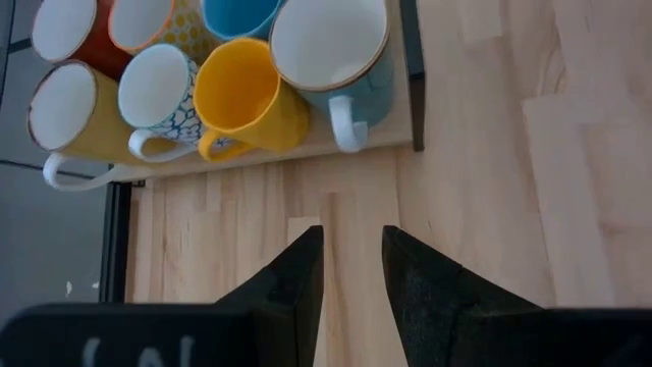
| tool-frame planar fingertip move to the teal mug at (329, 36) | Left 10 mm, then up 78 mm |
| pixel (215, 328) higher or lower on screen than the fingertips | Lower |
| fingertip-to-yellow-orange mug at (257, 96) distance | 276 mm |
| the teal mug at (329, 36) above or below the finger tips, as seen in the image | Above |
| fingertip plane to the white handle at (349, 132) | 156 mm |
